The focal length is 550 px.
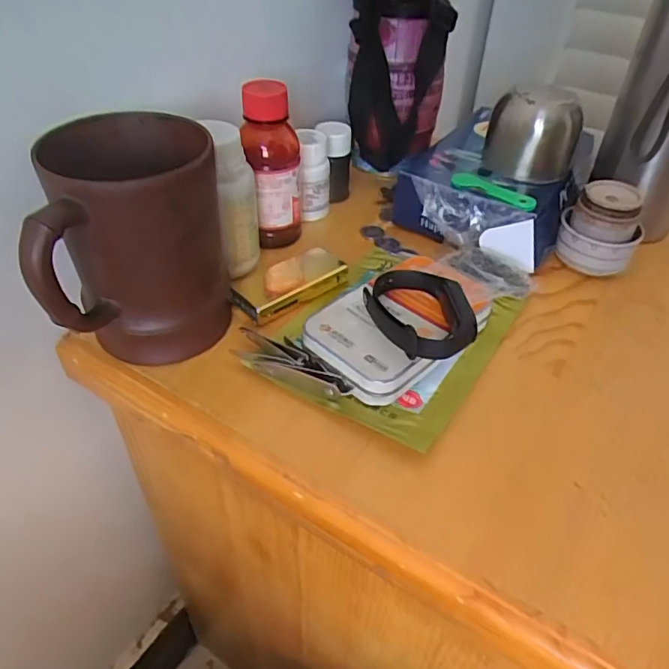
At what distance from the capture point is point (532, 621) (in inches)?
8.50

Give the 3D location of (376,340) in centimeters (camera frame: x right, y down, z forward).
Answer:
(2.3, 0.3, 30.2)

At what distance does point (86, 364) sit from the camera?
318 mm

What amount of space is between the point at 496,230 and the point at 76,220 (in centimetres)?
25.4

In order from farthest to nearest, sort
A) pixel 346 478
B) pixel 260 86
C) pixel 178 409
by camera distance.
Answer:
pixel 260 86
pixel 178 409
pixel 346 478

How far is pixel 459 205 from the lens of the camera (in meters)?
0.384

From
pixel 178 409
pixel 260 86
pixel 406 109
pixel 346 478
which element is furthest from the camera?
pixel 406 109

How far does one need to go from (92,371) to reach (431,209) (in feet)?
0.813

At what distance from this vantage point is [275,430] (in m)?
0.280

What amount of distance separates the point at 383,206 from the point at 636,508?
0.946 ft

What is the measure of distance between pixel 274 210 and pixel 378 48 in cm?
15.7

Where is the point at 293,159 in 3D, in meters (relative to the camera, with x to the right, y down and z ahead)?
(-0.028, -0.120, 0.379)

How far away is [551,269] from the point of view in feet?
1.284

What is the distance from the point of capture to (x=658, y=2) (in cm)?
35.1

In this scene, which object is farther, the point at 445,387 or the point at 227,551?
the point at 227,551

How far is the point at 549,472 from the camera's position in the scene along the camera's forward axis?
0.872ft

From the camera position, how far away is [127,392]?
30.4cm

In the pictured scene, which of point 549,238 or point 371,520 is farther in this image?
point 549,238

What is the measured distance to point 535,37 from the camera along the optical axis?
0.856m

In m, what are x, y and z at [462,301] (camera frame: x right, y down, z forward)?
(0.069, -0.018, 0.298)

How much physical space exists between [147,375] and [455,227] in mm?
230

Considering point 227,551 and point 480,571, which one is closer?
point 480,571

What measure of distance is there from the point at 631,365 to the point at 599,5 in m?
0.530
